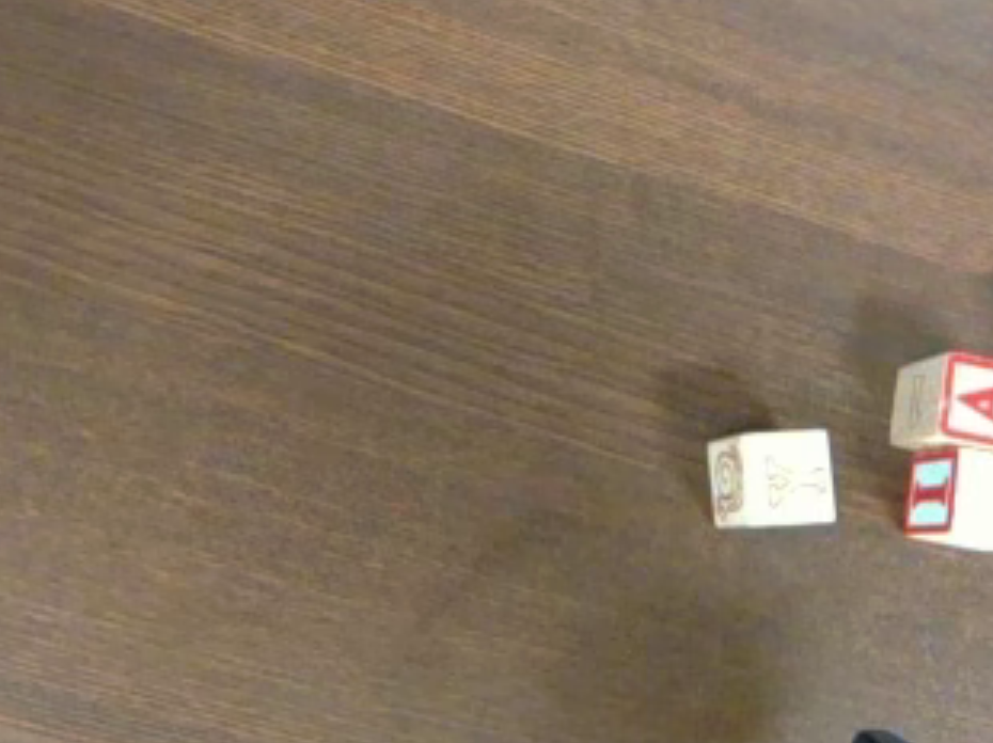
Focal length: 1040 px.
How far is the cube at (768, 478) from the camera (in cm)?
33.5
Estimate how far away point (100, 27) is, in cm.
37.5
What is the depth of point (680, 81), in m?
0.389
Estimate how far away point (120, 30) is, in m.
0.375
